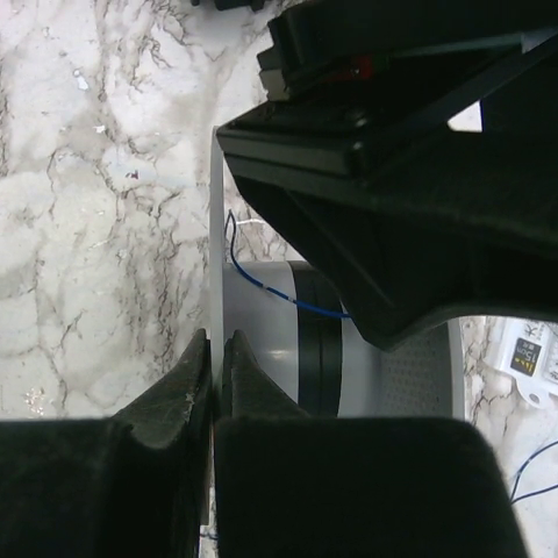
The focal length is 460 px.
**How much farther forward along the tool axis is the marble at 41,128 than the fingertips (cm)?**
roughly 23.4 cm

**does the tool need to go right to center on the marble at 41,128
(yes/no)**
no

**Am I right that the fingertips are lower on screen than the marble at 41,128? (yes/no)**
yes

